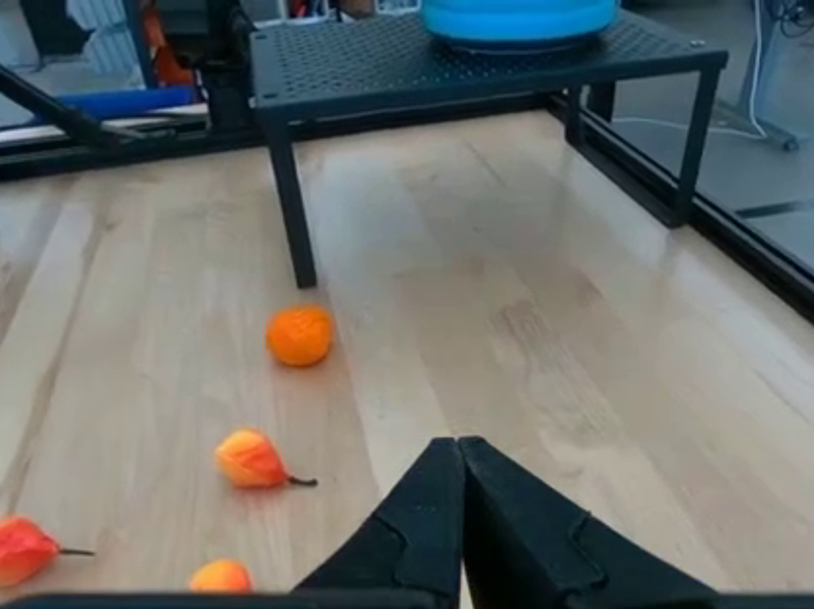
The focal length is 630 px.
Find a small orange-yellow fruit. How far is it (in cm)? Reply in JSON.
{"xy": [301, 324], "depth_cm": 39.6}
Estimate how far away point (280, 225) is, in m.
0.558
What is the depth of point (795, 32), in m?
2.755
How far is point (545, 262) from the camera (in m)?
0.486
